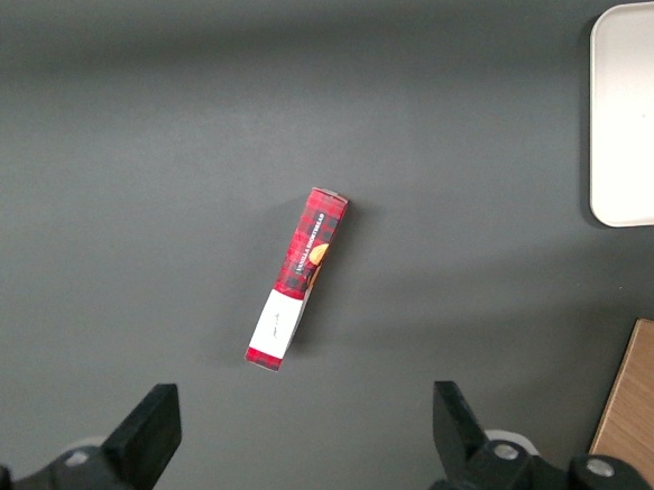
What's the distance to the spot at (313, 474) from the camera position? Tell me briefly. Its depth is about 59.4 centimeters.
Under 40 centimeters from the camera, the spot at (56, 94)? no
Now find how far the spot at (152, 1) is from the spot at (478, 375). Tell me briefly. Best guess: 62.3 centimeters.
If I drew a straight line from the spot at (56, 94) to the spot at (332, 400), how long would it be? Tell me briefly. I'd say 52.6 centimeters.
